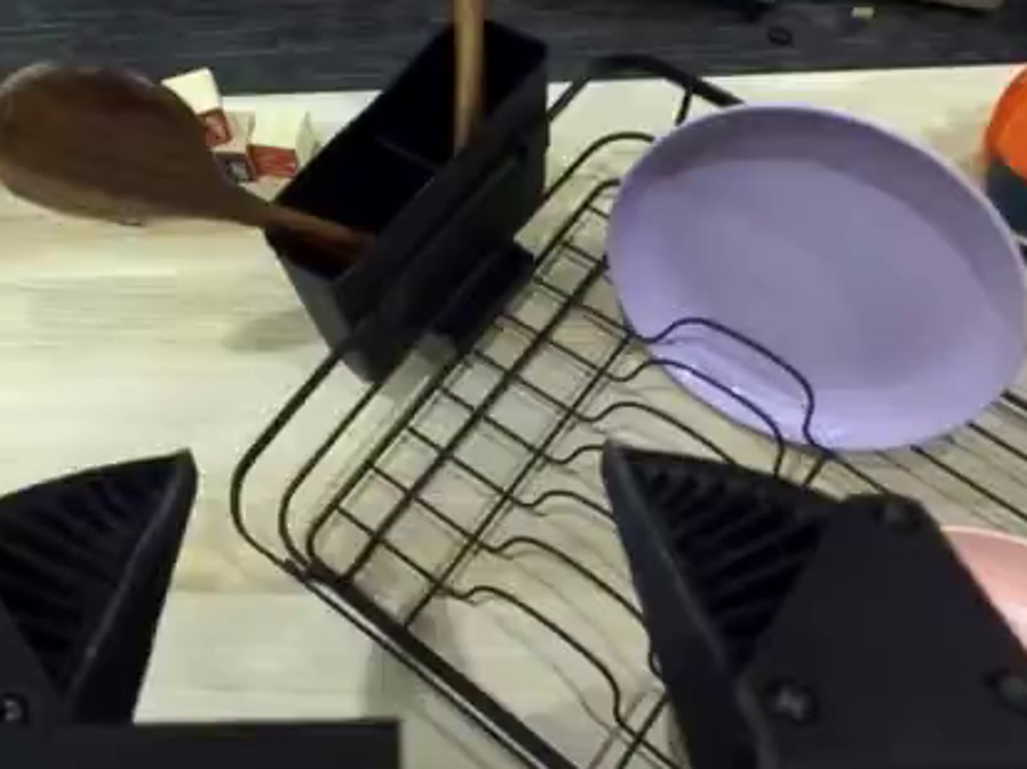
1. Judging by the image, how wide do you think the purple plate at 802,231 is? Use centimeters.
Roughly 17.5 centimeters.
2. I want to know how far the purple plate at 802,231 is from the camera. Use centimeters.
Roughly 39.5 centimeters.
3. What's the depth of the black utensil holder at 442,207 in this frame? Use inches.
Roughly 16.0 inches.
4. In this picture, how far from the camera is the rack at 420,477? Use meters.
Roughly 0.466 meters.
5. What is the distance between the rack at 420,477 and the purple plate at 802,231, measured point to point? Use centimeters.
Roughly 21.2 centimeters.
